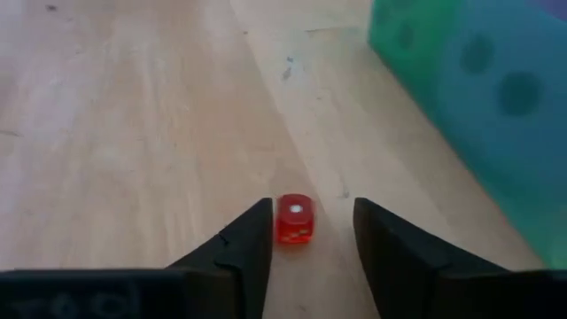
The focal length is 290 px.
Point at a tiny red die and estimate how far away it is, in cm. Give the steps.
Location: (296, 205)
Edges: (295, 194), (295, 243)
Apparent size = 243 - 194 = 49 px
Actual size ~ 1.8 cm
Depth = focal length * actual size / apparent size = 290 * 1.8 / 49 = 10.7 cm
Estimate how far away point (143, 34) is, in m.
0.212
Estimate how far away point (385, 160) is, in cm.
14.0
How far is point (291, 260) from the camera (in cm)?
10.5
